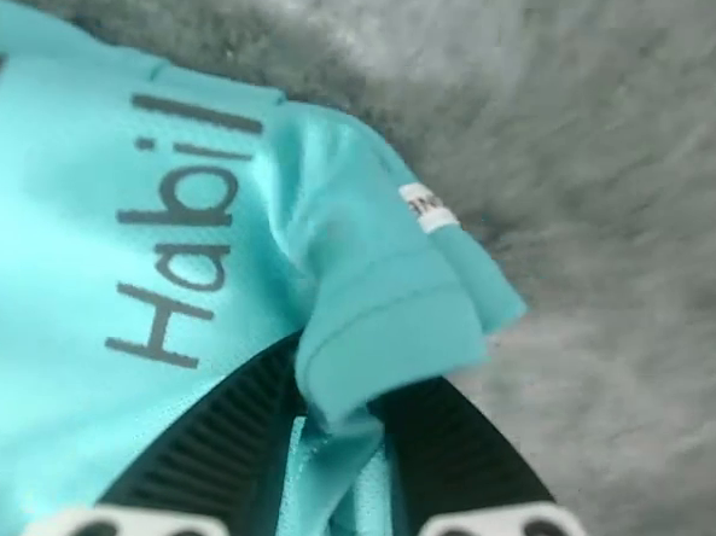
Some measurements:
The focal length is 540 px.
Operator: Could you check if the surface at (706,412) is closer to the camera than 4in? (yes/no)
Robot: No.
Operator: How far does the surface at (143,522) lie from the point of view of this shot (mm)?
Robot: 73
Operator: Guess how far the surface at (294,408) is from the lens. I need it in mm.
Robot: 109
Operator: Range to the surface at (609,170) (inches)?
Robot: 3.9
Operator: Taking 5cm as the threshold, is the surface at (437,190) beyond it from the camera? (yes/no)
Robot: Yes.
